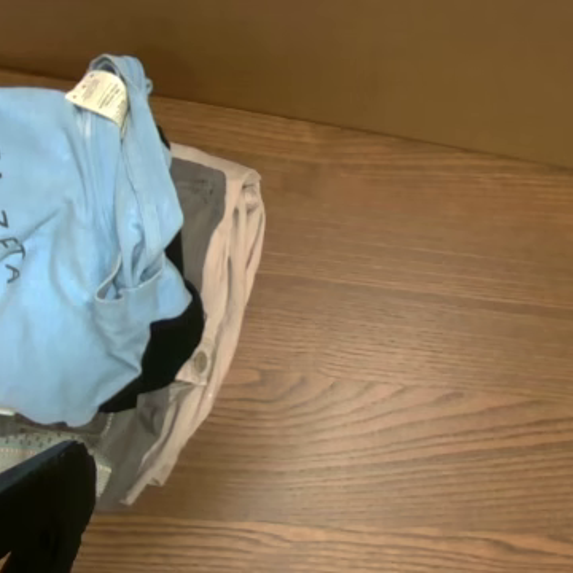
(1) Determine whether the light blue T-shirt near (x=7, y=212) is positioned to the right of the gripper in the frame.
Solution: no
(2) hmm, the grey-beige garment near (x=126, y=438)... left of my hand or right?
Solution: left
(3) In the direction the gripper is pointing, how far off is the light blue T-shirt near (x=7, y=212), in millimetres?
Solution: 209 mm
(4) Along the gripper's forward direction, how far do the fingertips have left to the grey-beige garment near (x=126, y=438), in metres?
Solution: 0.210 m
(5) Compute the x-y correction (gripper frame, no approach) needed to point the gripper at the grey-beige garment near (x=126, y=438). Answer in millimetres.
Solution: left 153 mm, down 185 mm
